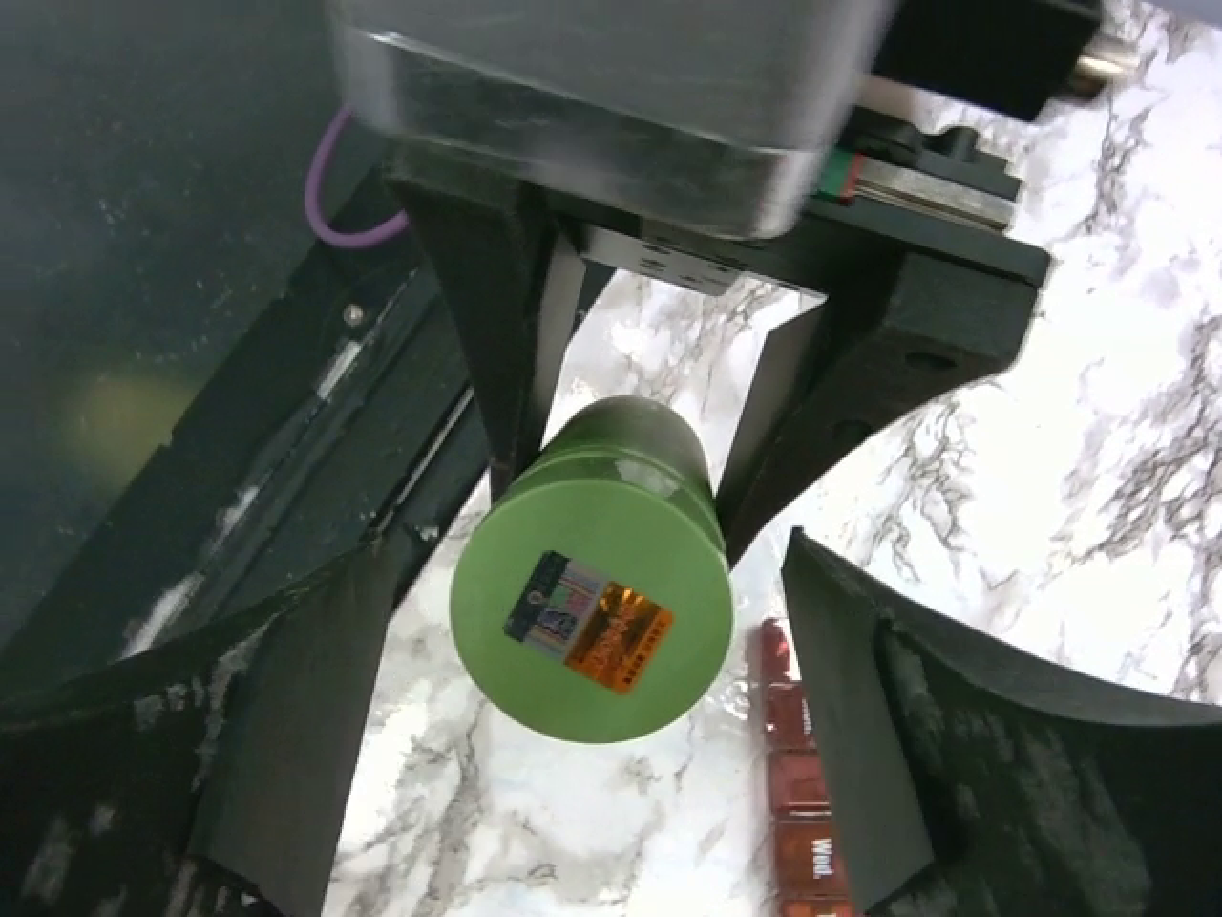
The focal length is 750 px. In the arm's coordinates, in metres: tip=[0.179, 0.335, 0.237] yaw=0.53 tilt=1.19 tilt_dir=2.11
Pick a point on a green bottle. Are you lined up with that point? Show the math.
Green bottle: pixel (592, 606)
Spot straight below the gripper: (585, 561)
Error right in the picture ≈ 0.002 m
Error up in the picture ≈ -0.010 m
Picture right, in the arm's axes = (cos(yaw), sin(yaw)) = (cos(0.53), sin(0.53)) = (0.863, 0.506)
Picture up, in the arm's axes = (-sin(yaw), cos(yaw)) = (-0.506, 0.863)
Move = error right * picture right + error up * picture up = 0.002 * (0.863, 0.506) + (-0.010) * (-0.506, 0.863) = (0.007, -0.008) m
New position = tip + move = (0.179, 0.335) + (0.007, -0.008) = (0.186, 0.327) m
Distance to move = sqrt(0.007^2 + (-0.008)^2) = 0.011 m
Lined up (within 0.02 m)? 0.011 < 0.02, so yes
